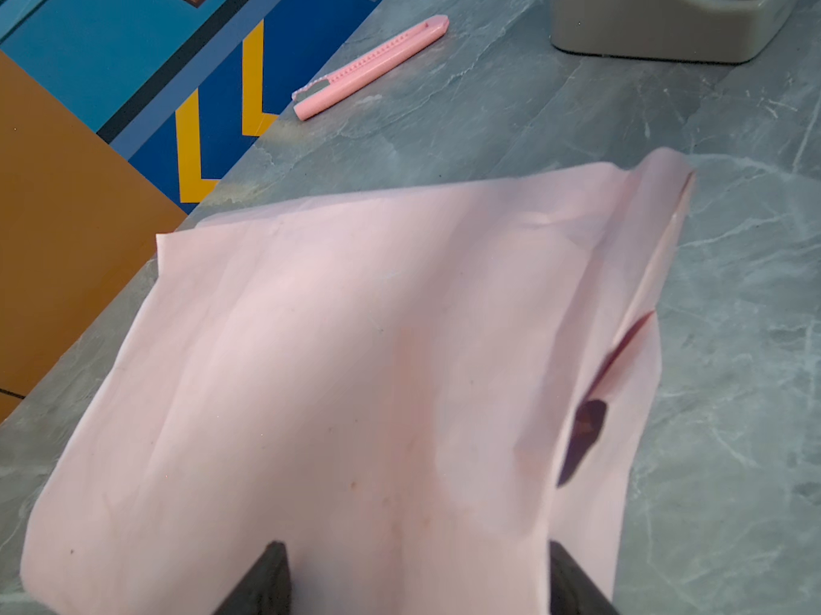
**Question:** After a horizontal flip of this photo, the pink cutter at (335, 86) would be on which side of the gripper: right or left?
A) right B) left
**Answer:** A)

**Question:** Scanning the gripper left-to-right across the camera view, does it line up with the pink cutter at (335, 86) after or before crossing where it is now?
A) before B) after
**Answer:** A)

